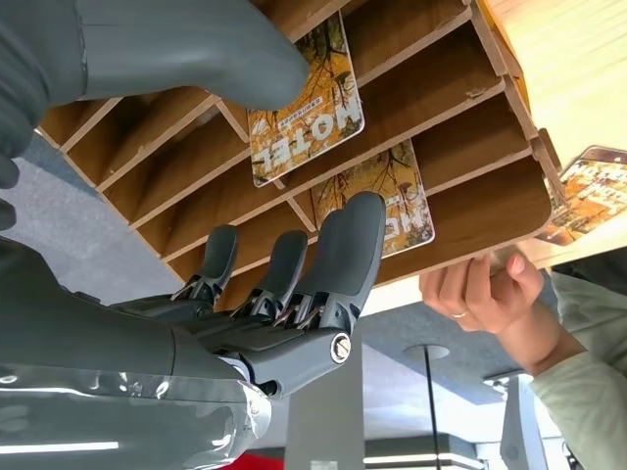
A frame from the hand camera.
Input: What distance is the spot at pixel <613, 447> from the camera at, in cm?
Output: about 53.9 cm
Input: The spot at pixel <403, 174> vs the spot at pixel <84, 140>: is the first one nearer the camera? (yes/no)
Output: yes
Input: Does the spot at pixel <588, 25> or the spot at pixel <602, 446> sit farther from the camera?
Output: the spot at pixel <602, 446>
Input: how far apart the spot at pixel <588, 25> and the spot at pixel <398, 206>
In cm, please.
Output: about 17.0 cm
Input: Depth-wise, the spot at pixel <398, 206> or the spot at pixel <566, 382>: which comes first?
Output: the spot at pixel <398, 206>
